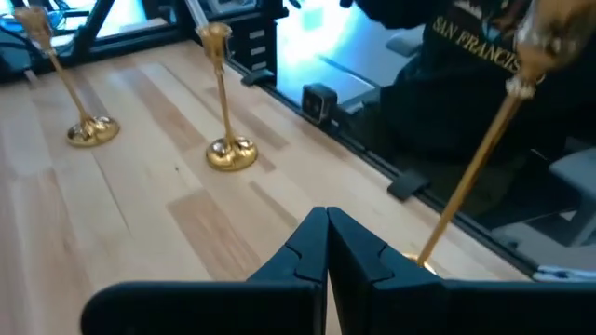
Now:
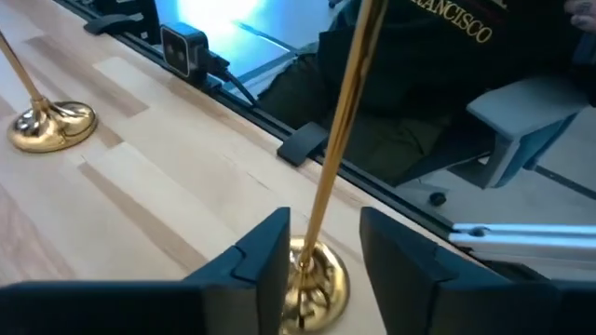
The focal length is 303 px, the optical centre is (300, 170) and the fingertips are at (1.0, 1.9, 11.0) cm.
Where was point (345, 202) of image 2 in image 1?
[448, 237]
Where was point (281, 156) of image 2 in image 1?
[390, 192]
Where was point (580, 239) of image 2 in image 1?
out of view
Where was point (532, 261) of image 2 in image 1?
out of view
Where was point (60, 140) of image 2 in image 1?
[238, 164]
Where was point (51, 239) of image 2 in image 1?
[240, 231]
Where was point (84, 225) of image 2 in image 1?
[259, 225]
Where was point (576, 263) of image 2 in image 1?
out of view
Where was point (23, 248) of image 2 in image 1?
[224, 235]
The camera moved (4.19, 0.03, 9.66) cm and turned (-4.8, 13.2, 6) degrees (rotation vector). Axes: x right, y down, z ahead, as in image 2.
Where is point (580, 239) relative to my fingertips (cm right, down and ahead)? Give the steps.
In image 1: out of view, so can't triangulate
Depth by eye ~ 18.1 cm
Right of the camera ~ 17.0 cm
Down from the camera ~ 4.2 cm
Offset = (right, down, depth) - fingertips = (17.0, 4.2, 18.1) - (1.0, 1.9, 11.0) = (16.0, 2.3, 7.1) cm
Would the fingertips close on that exact spot? no
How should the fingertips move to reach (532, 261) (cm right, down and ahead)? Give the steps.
In image 1: out of view, so can't triangulate
Depth by eye ~ 20.8 cm
Right of the camera ~ 16.2 cm
Down from the camera ~ 6.3 cm
Offset = (right, down, depth) - fingertips = (16.2, 6.3, 20.8) - (1.0, 1.9, 11.0) = (15.2, 4.4, 9.8) cm
Would the fingertips close on that exact spot? no
